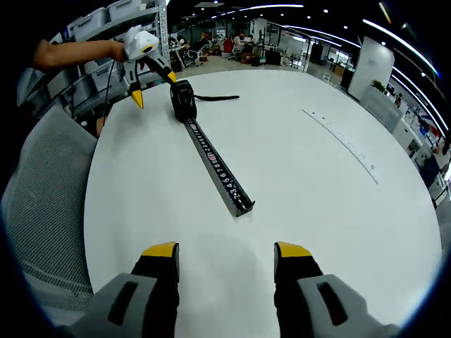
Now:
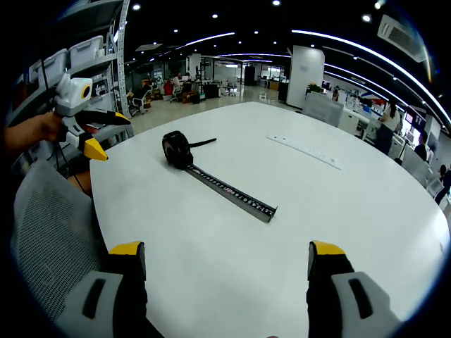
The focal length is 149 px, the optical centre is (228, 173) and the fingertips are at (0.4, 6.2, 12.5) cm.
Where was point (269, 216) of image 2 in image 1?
[240, 209]
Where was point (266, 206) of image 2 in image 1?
[242, 194]
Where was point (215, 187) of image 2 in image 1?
[201, 149]
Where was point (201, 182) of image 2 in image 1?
[192, 140]
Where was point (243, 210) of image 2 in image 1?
[216, 190]
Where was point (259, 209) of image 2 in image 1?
[232, 195]
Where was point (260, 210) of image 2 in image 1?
[232, 197]
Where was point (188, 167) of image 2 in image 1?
[188, 121]
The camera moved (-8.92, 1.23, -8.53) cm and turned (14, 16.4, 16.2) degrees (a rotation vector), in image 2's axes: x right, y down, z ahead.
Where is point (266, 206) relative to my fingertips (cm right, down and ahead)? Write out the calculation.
Match in image 1: (242, 194)
Lens distortion: small
With the camera's turn undone = (242, 194) rotated by (-14, -16.4, -16.2) degrees = (210, 234)
Disparity in x = 210 - 266 = -56 px
Pixels from centre = 210 - 228 = -18 px
Depth = (focal length * move right - pixels from centre * move ahead) / disparity = (149 * (-8.92) - (-18) * (-8.53)) / (-56) = (-1329.08 - 153.54) / (-56) = -1482.62 / (-56) = 26.5 cm
Right of the camera ~ 7.0 cm
Down from the camera ~ 6.1 cm
Offset = (right, down, depth) - fingertips = (7.0, 6.1, 26.5) - (0.4, 6.2, 12.5) = (6.6, -0.1, 14.0) cm
Would the fingertips close on that exact spot? no
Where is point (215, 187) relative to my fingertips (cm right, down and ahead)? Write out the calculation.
Match in image 1: (201, 149)
Lens distortion: small
With the camera's turn undone = (201, 149) rotated by (-14, -16.4, -16.2) degrees = (153, 201)
Disparity in x = 153 - 215 = -62 px
Pixels from centre = 153 - 228 = -75 px
Depth = (focal length * move right - pixels from centre * move ahead) / disparity = (149 * (-8.92) - (-75) * (-8.53)) / (-62) = (-1329.08 - 639.75) / (-62) = -1968.83 / (-62) = 31.8 cm
Right of the camera ~ -2.6 cm
Down from the camera ~ 3.0 cm
Offset = (right, down, depth) - fingertips = (-2.6, 3.0, 31.8) - (0.4, 6.2, 12.5) = (-3.0, -3.2, 19.3) cm
Would the fingertips close on that exact spot? no
